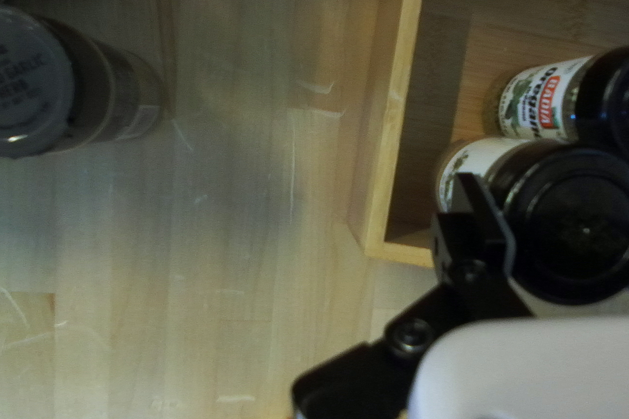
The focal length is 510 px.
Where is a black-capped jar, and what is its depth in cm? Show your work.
Pixel: (574, 196)
Opposite edges: (529, 291), (561, 142)
Apparent size = sqrt((561 - 529)**2 + (291 - 142)**2) = 152 px
Physical size ~ 4.1 cm
Depth = focal length * physical size / apparent size = 510 * 4.1 / 152 = 13.8 cm
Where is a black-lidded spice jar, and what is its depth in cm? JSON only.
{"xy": [626, 100], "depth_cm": 17.0}
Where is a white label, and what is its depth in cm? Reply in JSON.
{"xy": [539, 95], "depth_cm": 21.6}
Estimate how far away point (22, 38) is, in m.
0.14
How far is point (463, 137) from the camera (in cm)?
27.4
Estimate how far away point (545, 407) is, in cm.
7.5
